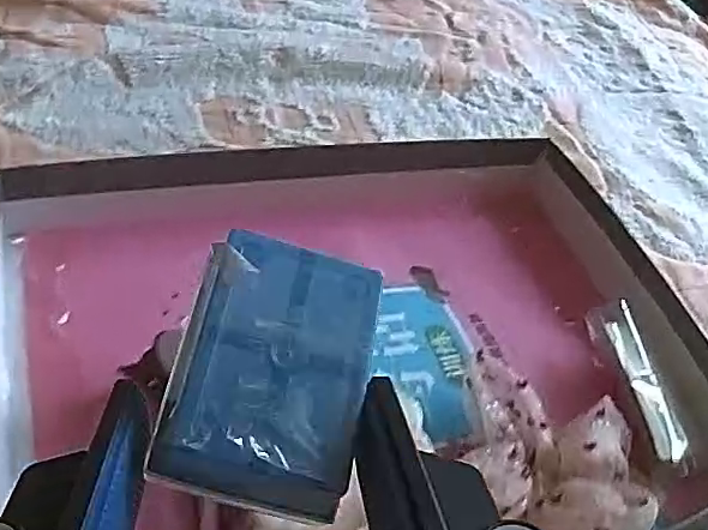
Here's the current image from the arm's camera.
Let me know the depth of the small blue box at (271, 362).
Its depth is about 11.8 centimetres.
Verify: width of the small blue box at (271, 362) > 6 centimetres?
No
